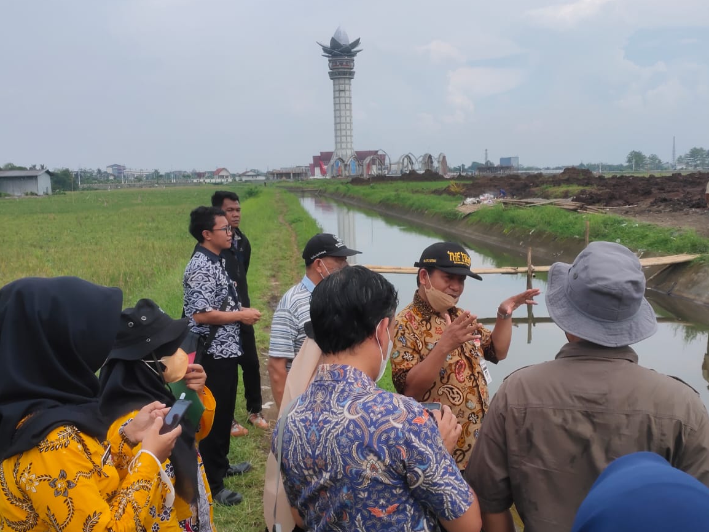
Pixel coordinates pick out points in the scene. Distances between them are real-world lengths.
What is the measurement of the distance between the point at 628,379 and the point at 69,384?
1.40 m

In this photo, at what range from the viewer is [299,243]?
1753 centimetres

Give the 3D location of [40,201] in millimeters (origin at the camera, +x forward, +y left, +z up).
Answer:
(45812, 22530, 4613)

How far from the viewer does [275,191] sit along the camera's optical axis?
56603 millimetres

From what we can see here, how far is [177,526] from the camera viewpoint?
191 centimetres

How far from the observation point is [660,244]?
503 inches

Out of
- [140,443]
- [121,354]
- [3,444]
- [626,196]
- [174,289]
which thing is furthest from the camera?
[626,196]

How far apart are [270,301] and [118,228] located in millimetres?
14932

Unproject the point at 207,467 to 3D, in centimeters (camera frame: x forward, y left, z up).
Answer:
(378, 88, -121)

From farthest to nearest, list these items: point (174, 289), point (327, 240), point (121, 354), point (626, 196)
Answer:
1. point (626, 196)
2. point (174, 289)
3. point (327, 240)
4. point (121, 354)

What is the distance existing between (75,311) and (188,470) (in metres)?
0.72

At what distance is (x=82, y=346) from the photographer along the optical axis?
62.9 inches

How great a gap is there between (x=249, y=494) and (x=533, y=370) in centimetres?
271

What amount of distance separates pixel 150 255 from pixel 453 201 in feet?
58.2

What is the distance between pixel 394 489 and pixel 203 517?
101 centimetres

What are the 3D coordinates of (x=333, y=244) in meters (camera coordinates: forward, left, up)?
(3.34, 0.11, 0.12)

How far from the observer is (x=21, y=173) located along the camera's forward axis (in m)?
64.1

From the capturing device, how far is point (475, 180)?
41.7 m

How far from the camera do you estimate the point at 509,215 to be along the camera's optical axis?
1927 cm

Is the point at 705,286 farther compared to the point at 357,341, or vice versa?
the point at 705,286

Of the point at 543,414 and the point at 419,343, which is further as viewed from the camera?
the point at 419,343

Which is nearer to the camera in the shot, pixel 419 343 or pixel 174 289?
pixel 419 343

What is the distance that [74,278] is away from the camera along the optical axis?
1658 mm
